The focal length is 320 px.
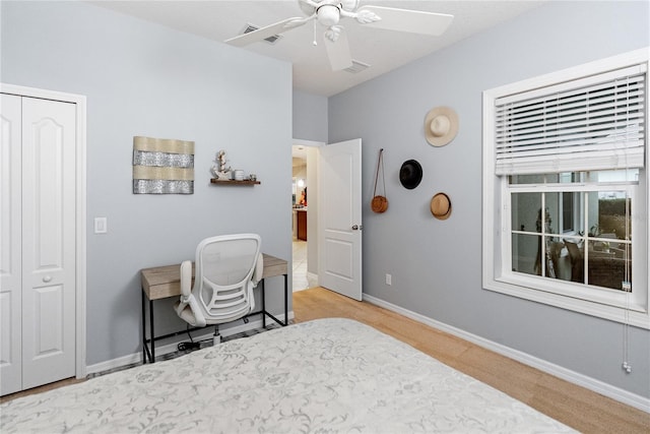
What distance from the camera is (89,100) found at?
2354 millimetres

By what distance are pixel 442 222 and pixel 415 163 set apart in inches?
26.3

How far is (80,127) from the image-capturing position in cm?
231

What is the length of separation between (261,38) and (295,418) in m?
1.82

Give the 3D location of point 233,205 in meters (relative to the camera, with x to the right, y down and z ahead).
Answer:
(-0.87, -0.11, 3.06)

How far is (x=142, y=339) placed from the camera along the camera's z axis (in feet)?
8.55

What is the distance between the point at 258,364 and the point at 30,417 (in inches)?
27.3

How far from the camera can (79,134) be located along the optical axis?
231 cm

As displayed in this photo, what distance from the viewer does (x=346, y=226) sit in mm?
4137

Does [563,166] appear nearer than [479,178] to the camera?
Yes

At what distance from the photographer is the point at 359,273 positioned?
400cm

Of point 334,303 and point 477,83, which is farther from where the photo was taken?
point 334,303

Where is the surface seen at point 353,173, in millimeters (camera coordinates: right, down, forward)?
(359, -542, 3998)

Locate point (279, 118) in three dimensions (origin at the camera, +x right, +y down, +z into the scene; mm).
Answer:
(-465, -1013, 3314)

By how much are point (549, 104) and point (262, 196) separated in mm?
2533

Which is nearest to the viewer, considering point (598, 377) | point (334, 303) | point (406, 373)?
point (406, 373)

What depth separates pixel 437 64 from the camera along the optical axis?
312cm

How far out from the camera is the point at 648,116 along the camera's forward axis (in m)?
1.96

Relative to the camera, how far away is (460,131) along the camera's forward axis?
2.94m

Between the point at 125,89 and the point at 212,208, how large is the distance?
1138mm

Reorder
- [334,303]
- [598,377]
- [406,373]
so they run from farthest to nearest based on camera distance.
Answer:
[334,303], [598,377], [406,373]

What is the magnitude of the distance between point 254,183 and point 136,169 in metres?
0.96

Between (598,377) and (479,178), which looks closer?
(598,377)
